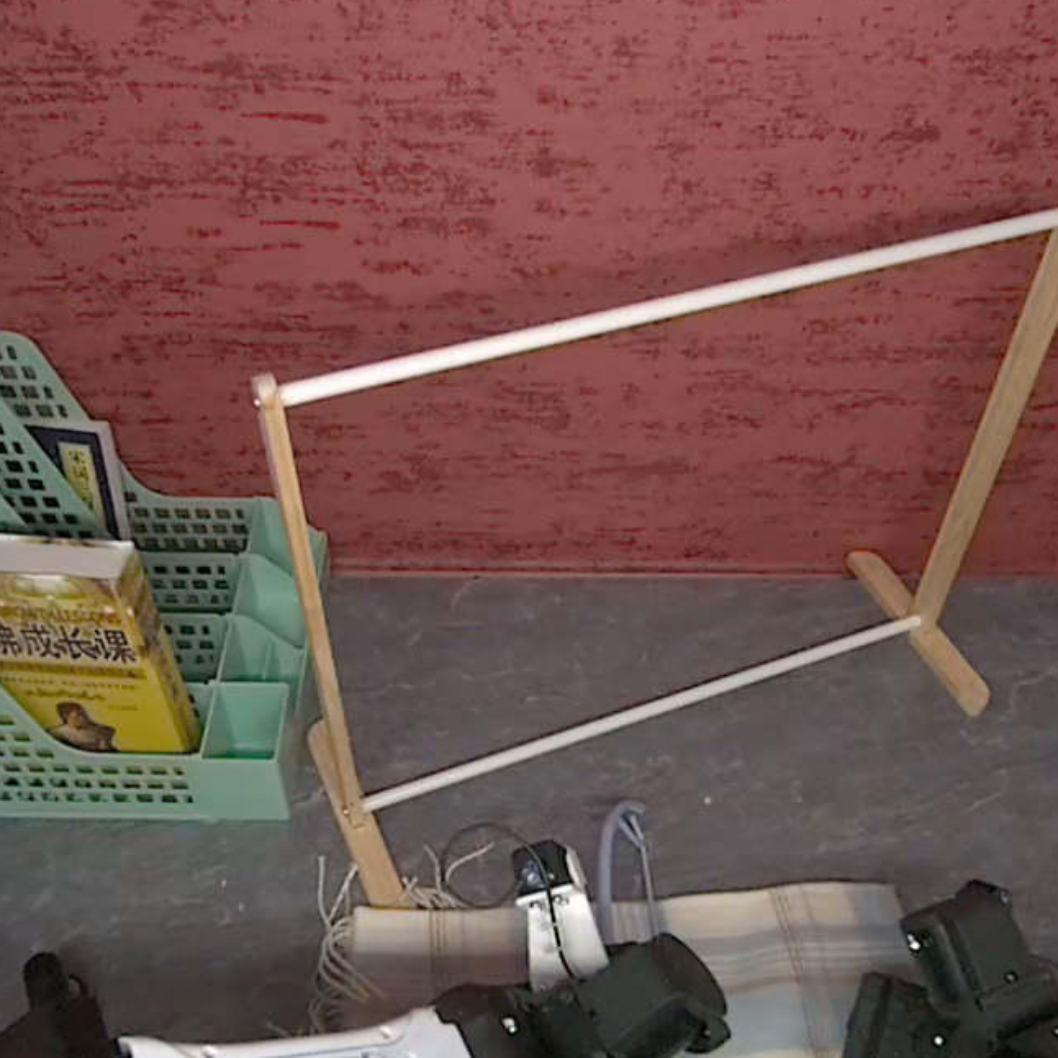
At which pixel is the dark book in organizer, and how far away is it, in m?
(87, 449), 1.102 m
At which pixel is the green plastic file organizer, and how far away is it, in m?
(28, 632), 0.901 m
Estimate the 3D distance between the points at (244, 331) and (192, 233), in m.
0.093
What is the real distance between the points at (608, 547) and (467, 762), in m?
0.306
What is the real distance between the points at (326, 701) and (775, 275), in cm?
44.0
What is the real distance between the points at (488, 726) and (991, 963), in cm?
54.3
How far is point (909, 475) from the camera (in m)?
1.172
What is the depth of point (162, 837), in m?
1.038
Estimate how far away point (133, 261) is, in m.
0.994
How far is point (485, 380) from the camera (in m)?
1.086
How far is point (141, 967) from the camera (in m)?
0.958
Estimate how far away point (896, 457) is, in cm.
115.8
